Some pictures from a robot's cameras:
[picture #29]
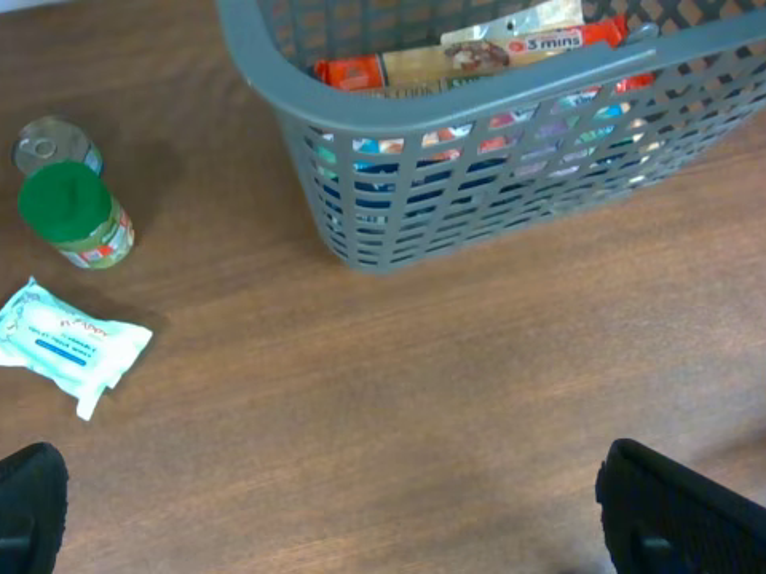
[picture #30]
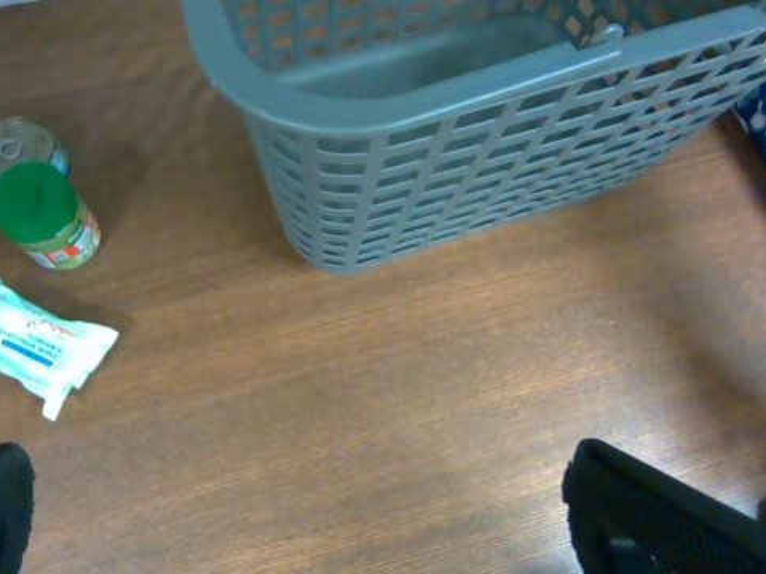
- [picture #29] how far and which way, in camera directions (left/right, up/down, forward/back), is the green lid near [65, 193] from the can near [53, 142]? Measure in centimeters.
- right: 5.4 centimetres, down: 6.4 centimetres and back: 7.7 centimetres
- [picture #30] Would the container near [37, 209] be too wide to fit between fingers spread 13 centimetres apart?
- no
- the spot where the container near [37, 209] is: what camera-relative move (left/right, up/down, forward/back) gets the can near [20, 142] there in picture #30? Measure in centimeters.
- right: 6.1 centimetres, down: 7.7 centimetres and back: 8.0 centimetres
